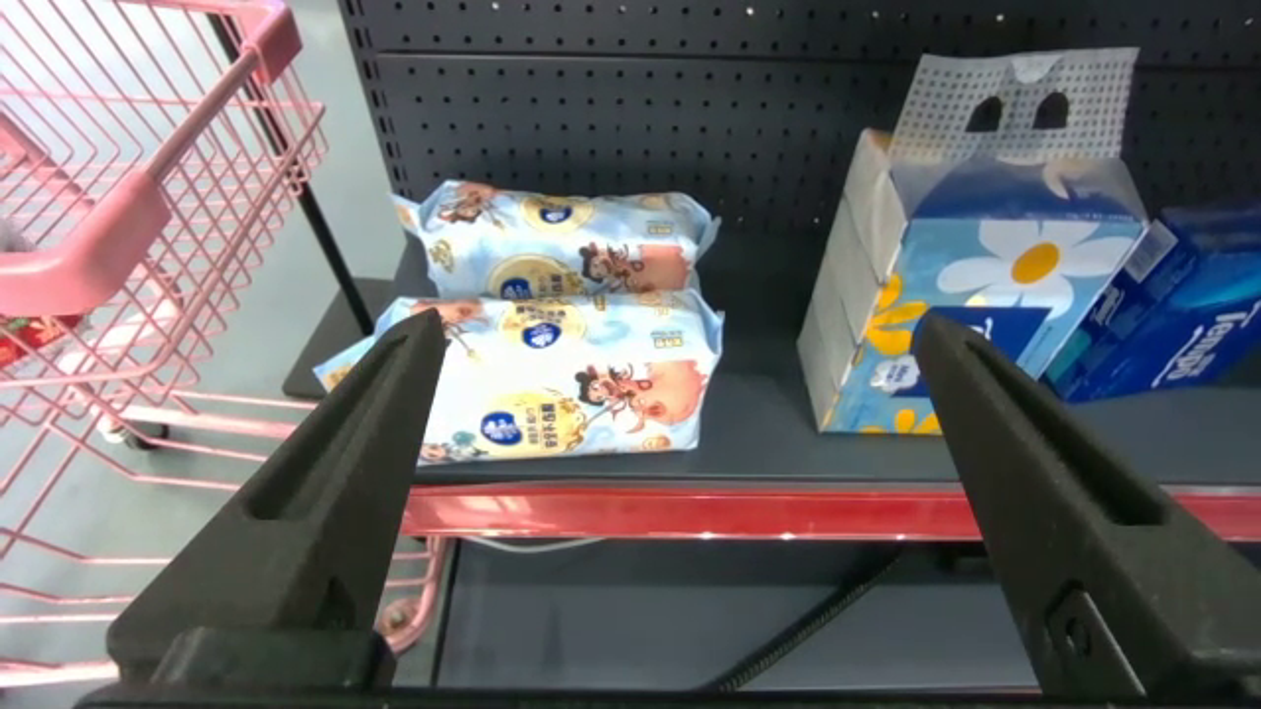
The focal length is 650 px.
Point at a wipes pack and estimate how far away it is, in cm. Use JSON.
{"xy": [576, 371], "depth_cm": 39.8}
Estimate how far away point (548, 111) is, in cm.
56.8
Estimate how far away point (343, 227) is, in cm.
141.9
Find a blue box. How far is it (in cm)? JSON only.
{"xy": [1171, 327], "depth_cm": 45.6}
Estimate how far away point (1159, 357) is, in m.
0.487
